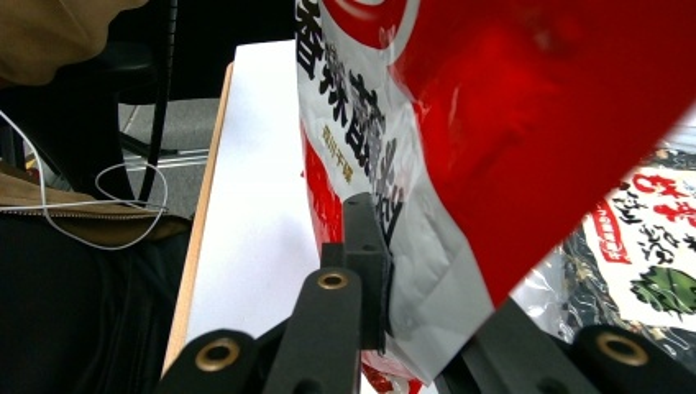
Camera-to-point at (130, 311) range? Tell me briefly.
About 10.1 inches.

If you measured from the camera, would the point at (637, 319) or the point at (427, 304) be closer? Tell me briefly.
The point at (427, 304) is nearer.

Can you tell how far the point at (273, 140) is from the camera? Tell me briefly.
12.0 inches.

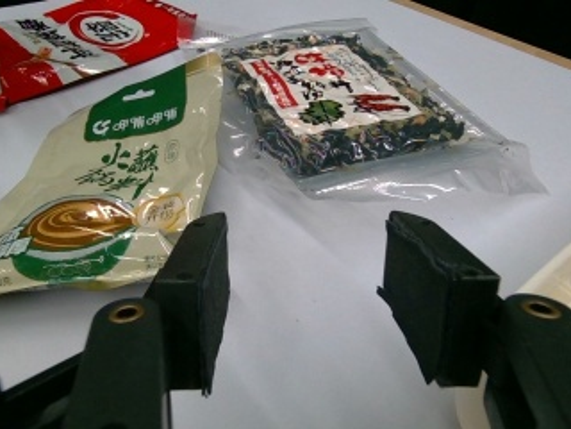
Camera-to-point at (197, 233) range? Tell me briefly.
About 3.6 inches.

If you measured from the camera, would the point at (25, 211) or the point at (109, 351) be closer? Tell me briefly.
The point at (109, 351) is nearer.

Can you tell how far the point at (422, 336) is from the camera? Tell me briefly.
3.2 inches.

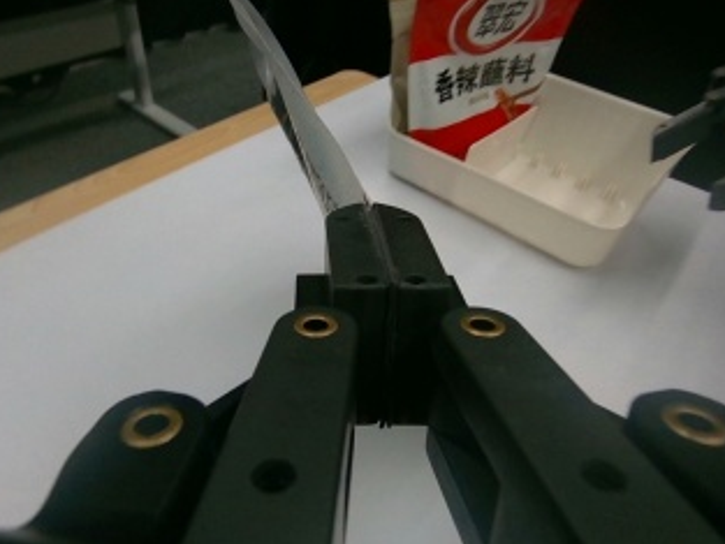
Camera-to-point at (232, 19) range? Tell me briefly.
About 99.3 inches.

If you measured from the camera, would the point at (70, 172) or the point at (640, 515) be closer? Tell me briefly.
The point at (640, 515) is nearer.

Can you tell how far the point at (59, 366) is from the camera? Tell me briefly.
11.8 inches.

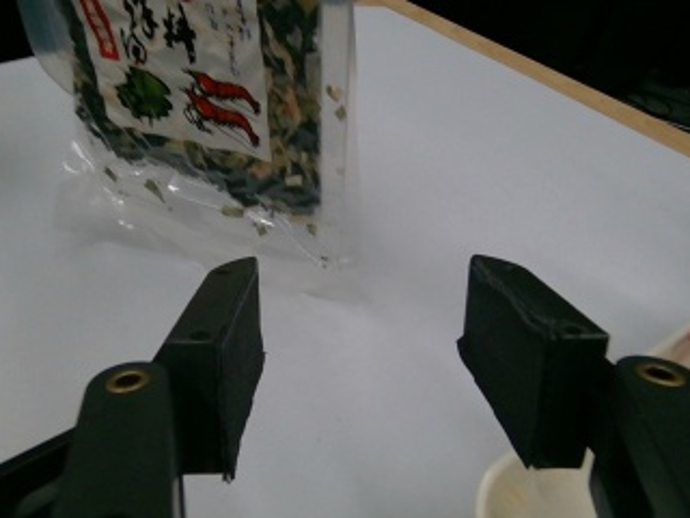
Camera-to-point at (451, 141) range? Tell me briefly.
About 14.9 inches.

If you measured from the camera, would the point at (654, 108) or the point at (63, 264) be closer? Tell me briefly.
The point at (63, 264) is nearer.

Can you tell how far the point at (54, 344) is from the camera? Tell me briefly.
9.4 inches.

